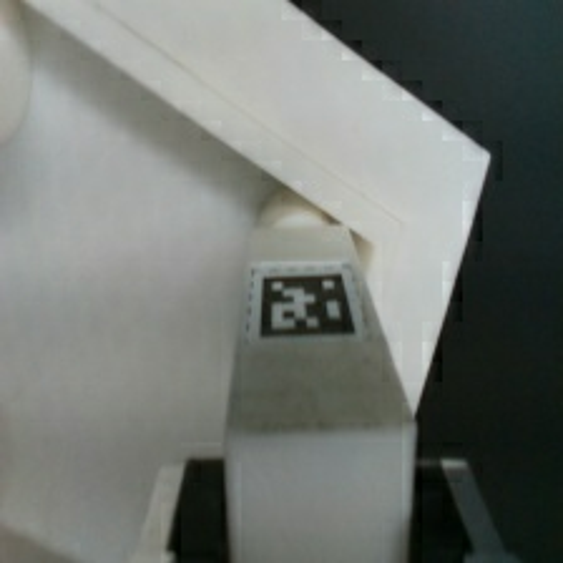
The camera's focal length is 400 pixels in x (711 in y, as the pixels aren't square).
[request] Say whether the surface at (x=378, y=302) is located less than 7 cm from the camera that shot this. True or false?
[reply] false
[request] Camera-to-surface at (x=202, y=390) range?
[reply] 15.8 cm
[request] what depth is the surface at (x=390, y=275) at
[reply] 12.4 cm
[request] Which sits further from the lens, the surface at (x=56, y=307) or the surface at (x=240, y=59)?
[reply] the surface at (x=56, y=307)
[request] Is the surface at (x=257, y=340) nearer to the camera than the surface at (x=498, y=89), or the other way round?
[reply] the surface at (x=257, y=340)
